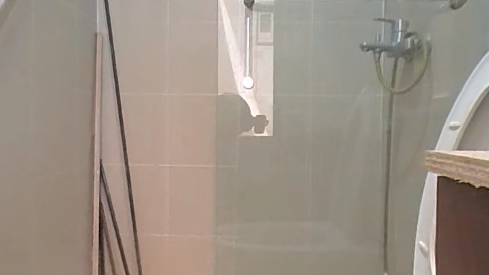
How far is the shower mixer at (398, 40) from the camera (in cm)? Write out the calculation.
Edge pixels: (359, 45), (420, 45)
True span ≈ 18.9 cm
Span in the image = 420 - 359 = 61 px
Focal length ≈ 410 px
Distance from the camera = focal length × true span / span in the image = 410 × 18.9 / 61 = 127.0 cm
